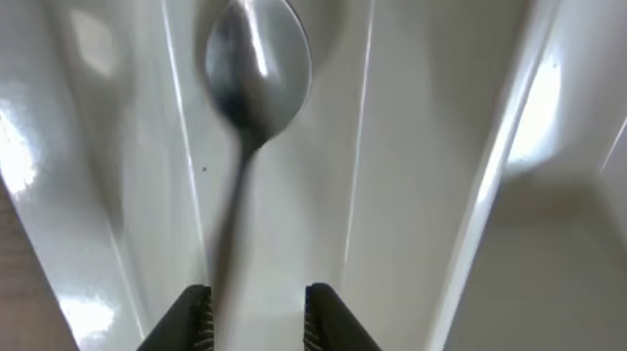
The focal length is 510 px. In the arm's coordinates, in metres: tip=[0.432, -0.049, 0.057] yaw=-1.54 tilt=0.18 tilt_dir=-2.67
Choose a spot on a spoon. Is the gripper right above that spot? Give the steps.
Spoon: at (255, 43)
Spot straight below the gripper: (244, 127)
Error right in the image ≈ 0.004 m
Error up in the image ≈ 0.025 m
Image right, in the arm's axes = (cos(yaw), sin(yaw)) = (cos(-1.54), sin(-1.54)) = (0.031, -1.000)
Image up, in the arm's axes = (-sin(yaw), cos(yaw)) = (1.000, 0.031)
Move = error right × image right + error up × image up = 0.004 × (0.031, -1.000) + 0.025 × (1.000, 0.031) = (0.025, -0.003) m
Target = tip + move = (0.432, -0.049) + (0.025, -0.003) = (0.457, -0.052) m
Distance to move = √(0.025² + (-0.003)²) = 0.025 m
Lined up (within 0.02 m)? 0.025 ≥ 0.02, so no
